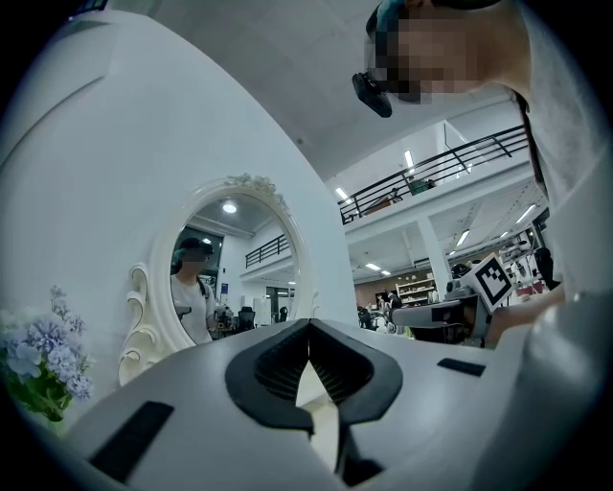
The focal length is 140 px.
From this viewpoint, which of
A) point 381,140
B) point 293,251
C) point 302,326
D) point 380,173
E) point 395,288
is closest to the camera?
point 302,326

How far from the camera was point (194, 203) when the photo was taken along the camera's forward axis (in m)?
0.336

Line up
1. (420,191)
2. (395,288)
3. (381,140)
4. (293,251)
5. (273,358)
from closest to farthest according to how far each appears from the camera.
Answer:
1. (273,358)
2. (293,251)
3. (420,191)
4. (381,140)
5. (395,288)

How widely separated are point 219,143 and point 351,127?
421.5 centimetres

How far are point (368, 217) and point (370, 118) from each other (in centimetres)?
278.2

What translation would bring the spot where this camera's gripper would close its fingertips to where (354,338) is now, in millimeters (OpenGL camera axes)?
(20, 1, 36)

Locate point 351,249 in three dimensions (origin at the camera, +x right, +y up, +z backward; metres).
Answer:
(1.207, -0.071, -3.728)

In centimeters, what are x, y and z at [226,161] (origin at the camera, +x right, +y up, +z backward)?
(-31.0, 33.3, -47.2)

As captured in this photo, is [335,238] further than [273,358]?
Yes

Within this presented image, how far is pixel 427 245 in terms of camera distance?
224.0 cm

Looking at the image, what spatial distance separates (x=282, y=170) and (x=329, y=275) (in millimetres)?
664

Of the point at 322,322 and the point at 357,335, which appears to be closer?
the point at 357,335

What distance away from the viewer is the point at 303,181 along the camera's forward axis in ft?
3.084

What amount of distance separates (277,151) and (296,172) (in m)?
0.183

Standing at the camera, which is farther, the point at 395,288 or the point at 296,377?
the point at 395,288

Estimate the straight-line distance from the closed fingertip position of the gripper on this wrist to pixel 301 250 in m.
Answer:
0.527

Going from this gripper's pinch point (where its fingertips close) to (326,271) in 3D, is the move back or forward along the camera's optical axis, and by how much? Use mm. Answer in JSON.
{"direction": "forward", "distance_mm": 664}

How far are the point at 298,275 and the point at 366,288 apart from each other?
278.84 inches

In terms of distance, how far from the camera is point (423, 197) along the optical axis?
231.8cm

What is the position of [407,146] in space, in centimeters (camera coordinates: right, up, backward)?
(311.8, 311.9, -338.0)

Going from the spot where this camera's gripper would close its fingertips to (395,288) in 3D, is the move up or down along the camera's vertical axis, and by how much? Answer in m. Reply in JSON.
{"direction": "down", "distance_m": 1.882}

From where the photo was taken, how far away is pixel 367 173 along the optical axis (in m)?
4.225

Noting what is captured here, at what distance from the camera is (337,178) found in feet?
14.844

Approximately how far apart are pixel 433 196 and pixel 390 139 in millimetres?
2463

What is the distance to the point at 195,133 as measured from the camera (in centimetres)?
39.1

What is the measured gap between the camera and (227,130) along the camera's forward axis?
0.519 meters

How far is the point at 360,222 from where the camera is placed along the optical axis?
314.5cm
